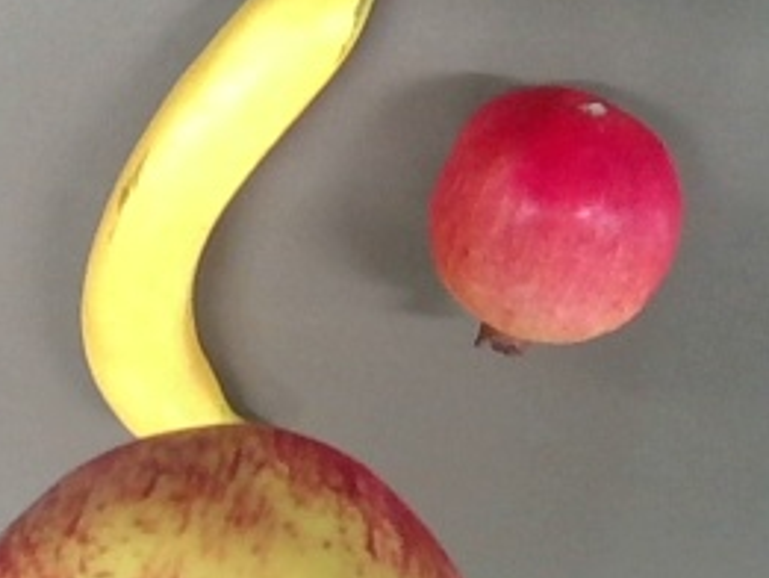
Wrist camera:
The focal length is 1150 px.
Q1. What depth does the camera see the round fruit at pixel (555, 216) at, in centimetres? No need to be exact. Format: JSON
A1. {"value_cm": 33}

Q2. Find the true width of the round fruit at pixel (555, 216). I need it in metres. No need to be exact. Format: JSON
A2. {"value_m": 0.07}

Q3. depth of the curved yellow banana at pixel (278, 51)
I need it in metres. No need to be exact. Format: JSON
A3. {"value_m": 0.35}

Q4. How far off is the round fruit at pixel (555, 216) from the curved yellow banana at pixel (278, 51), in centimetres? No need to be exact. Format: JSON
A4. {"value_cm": 10}

